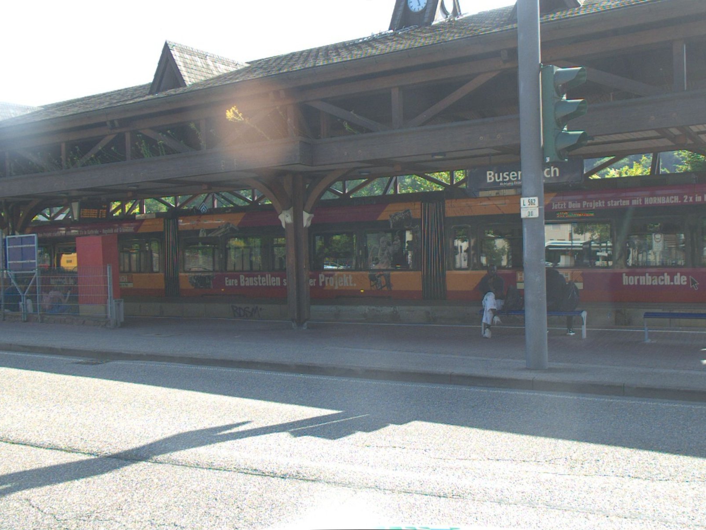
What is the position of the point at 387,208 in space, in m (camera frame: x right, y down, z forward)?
(1.11, -1.70, 22.63)

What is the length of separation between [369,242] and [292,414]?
16088mm

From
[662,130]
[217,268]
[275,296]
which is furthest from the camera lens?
[217,268]

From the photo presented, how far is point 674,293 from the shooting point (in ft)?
60.3

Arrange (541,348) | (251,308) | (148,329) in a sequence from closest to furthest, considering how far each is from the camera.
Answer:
(541,348), (148,329), (251,308)

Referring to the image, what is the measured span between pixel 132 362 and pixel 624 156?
9.04 m

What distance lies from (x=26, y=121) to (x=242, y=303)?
8344 mm

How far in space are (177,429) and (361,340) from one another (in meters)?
6.33

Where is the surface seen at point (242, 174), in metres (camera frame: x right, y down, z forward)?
(-2.14, -1.66, 13.72)

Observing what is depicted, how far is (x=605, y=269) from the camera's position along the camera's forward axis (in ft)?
62.9

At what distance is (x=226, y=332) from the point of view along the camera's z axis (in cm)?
1499

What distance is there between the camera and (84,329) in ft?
52.0

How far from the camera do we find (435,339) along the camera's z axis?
12670 mm

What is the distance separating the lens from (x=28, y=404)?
26.4ft

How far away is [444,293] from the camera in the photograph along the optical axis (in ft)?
71.4

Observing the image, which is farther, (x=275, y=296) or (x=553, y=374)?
(x=275, y=296)

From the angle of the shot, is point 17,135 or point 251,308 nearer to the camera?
point 17,135

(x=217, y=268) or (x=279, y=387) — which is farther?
(x=217, y=268)

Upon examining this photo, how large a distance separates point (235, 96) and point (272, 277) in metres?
10.9

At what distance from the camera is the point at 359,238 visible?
23.2m

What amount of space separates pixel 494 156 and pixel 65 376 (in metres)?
7.88

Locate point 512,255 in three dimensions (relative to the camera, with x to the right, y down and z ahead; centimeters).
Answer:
(519, -31, 2306)

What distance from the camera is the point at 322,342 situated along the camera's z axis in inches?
495
